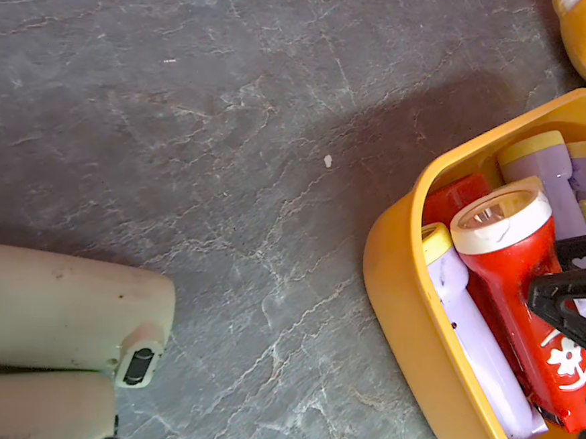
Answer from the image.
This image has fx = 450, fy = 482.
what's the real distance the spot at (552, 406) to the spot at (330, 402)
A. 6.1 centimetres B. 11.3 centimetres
B
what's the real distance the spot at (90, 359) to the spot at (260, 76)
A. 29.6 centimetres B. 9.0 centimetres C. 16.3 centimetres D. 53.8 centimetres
C
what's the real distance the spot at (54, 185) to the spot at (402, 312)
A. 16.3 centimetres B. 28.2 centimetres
A
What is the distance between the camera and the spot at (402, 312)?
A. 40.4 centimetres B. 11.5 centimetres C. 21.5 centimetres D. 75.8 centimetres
C
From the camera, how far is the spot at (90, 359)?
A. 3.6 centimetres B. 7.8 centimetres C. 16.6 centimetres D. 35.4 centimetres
C
